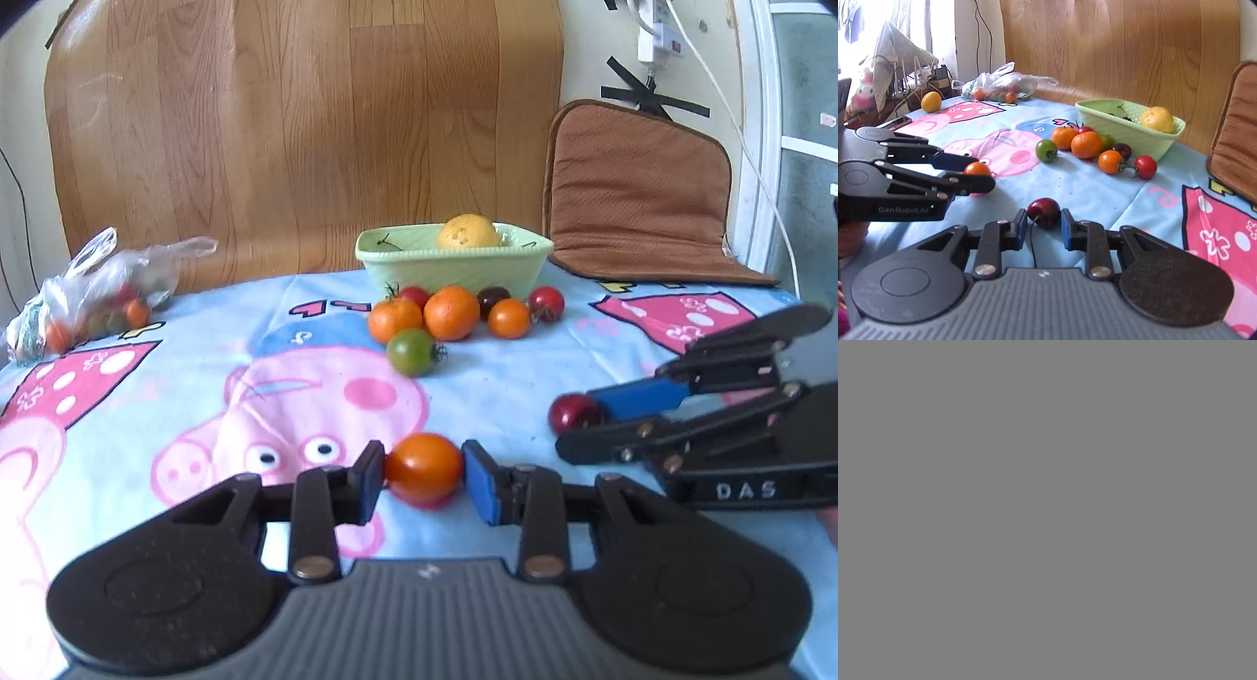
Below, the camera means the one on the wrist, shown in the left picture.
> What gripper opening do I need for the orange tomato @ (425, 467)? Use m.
0.029 m
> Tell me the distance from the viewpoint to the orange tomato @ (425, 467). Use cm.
13.8 cm
